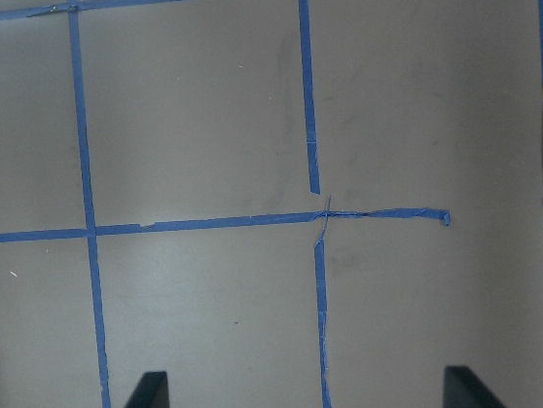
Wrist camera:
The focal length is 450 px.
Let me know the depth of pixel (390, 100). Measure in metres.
Looks like 0.466 m.
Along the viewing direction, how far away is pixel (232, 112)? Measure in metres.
The depth is 0.477 m.
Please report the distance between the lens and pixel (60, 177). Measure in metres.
I'd say 0.494 m.
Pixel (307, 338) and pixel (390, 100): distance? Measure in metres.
My estimate is 0.266 m.
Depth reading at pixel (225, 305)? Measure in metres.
It's roughly 0.493 m from the lens.
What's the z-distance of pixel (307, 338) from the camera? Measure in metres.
0.490 m from the camera.
